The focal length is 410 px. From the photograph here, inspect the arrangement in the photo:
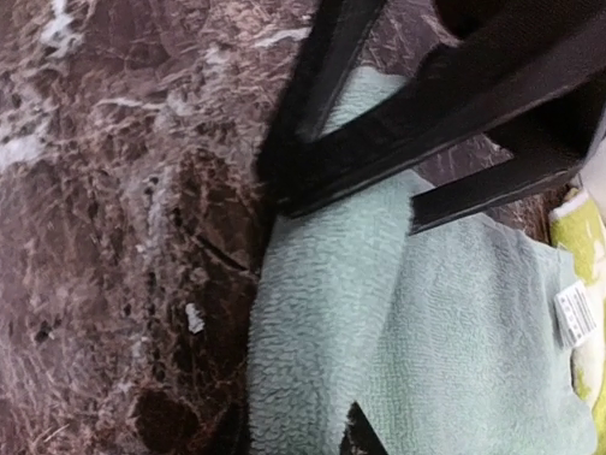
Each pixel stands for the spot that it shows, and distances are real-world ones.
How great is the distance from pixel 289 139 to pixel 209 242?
0.040 metres

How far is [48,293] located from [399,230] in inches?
3.60

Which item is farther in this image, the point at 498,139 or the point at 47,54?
the point at 498,139

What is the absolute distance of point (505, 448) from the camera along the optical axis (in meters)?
0.147

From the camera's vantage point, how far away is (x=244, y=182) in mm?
125

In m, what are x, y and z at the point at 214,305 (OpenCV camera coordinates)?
(-0.024, 0.021, 0.110)

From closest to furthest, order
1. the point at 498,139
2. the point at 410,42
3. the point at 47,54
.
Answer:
1. the point at 47,54
2. the point at 498,139
3. the point at 410,42

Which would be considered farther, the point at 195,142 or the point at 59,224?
the point at 195,142

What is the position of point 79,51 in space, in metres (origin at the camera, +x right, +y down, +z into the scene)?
(-0.066, -0.051, 0.101)

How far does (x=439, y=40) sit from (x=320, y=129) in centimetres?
18.8

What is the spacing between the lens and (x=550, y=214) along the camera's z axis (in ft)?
0.825

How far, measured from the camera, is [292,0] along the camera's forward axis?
160 mm

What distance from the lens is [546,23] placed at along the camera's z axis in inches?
2.13

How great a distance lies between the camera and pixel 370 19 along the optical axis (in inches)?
3.41

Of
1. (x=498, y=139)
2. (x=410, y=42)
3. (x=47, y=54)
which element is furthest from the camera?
(x=410, y=42)

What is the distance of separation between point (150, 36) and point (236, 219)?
6.6 centimetres

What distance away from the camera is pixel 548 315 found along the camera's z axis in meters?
0.193

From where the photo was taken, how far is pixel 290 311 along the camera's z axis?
0.305 ft

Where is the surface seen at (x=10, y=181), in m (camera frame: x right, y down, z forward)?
(-0.073, -0.011, 0.084)

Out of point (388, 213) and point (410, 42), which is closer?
point (388, 213)

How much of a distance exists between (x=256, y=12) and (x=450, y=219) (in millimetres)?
107

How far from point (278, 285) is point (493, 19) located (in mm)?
73

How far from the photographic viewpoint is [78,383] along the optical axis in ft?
0.275
